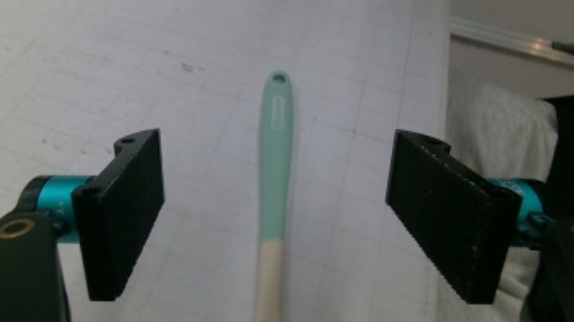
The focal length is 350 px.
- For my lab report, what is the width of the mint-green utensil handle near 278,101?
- 1.7 centimeters.
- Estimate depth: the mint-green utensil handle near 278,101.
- 20.6 centimeters.
